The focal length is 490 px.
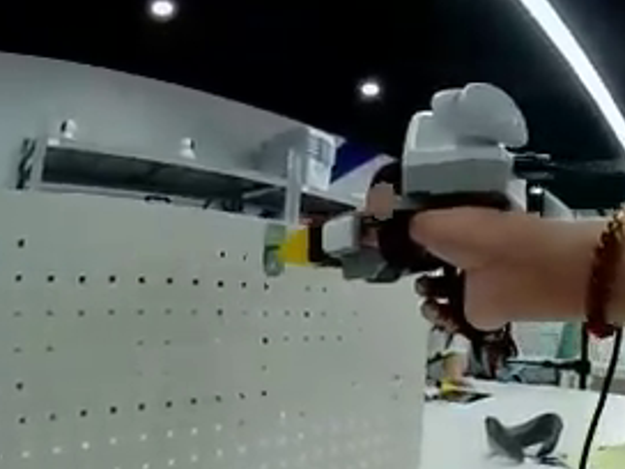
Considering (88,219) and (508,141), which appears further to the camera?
(88,219)

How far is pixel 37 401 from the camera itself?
309 mm

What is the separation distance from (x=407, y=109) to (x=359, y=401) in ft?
13.60

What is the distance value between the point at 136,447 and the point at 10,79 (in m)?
2.86

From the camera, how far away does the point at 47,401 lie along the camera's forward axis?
1.028 ft

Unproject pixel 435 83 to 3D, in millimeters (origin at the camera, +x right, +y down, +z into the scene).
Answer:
(976, -1313, 3901)

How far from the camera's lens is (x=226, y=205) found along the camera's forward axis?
131.34 inches

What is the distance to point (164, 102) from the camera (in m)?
3.10

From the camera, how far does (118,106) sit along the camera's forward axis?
286.6 cm

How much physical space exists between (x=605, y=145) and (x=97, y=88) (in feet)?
15.37

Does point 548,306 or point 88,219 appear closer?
point 548,306

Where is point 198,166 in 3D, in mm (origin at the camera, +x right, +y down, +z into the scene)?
(-613, -388, 2597)

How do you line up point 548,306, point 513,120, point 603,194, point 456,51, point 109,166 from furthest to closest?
point 603,194
point 456,51
point 109,166
point 513,120
point 548,306

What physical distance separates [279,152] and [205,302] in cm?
296.5

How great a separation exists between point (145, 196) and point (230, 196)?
0.57 metres

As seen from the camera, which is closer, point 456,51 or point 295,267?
point 295,267

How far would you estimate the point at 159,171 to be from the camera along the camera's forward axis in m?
2.58

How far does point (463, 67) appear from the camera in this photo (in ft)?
11.90

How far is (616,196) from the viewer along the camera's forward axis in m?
5.11

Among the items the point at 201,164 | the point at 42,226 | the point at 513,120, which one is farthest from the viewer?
the point at 201,164

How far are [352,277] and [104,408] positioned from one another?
219 mm

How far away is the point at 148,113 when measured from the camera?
301.2 centimetres

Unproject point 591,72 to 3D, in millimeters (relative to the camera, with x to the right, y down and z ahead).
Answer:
(1637, -1121, 2558)
